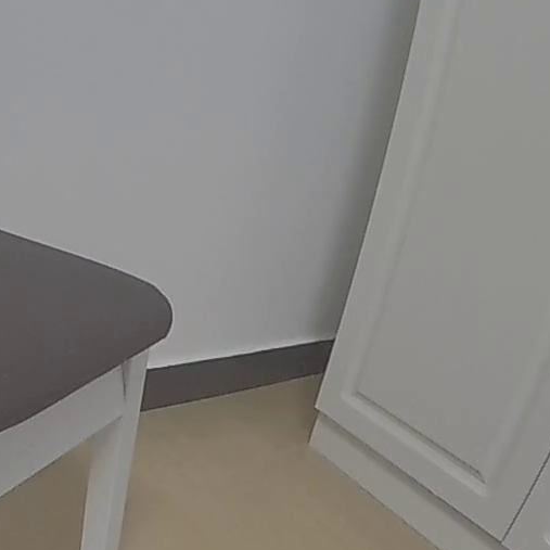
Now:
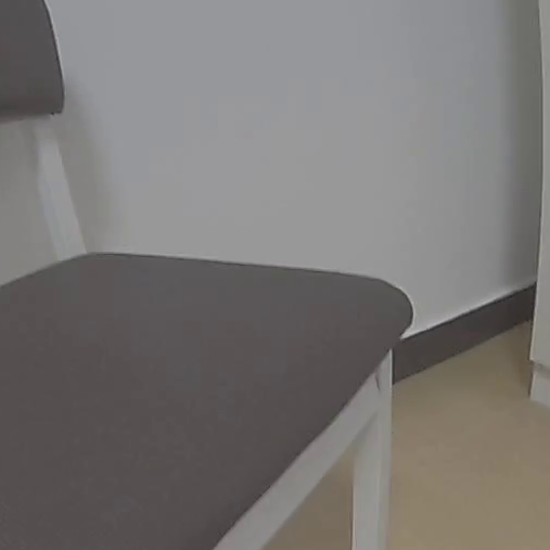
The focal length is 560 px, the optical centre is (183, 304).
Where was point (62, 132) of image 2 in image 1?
out of view
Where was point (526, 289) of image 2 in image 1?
[326, 341]
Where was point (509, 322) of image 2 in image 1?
[305, 370]
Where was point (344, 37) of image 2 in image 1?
[209, 54]
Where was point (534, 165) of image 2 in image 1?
[363, 228]
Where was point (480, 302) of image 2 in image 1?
[278, 344]
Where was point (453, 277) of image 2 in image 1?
[261, 316]
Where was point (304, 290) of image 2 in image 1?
[67, 274]
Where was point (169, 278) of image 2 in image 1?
out of view
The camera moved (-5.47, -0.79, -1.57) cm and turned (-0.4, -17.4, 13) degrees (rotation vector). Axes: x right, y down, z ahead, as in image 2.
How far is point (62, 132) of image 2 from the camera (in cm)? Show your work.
Match in image 1: out of view, so can't triangulate
Depth by eye: about 69.7 cm
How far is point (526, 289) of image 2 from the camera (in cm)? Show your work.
Match in image 1: (326, 341)
Lens distortion: too large to triangulate
Depth by eye: about 114.8 cm
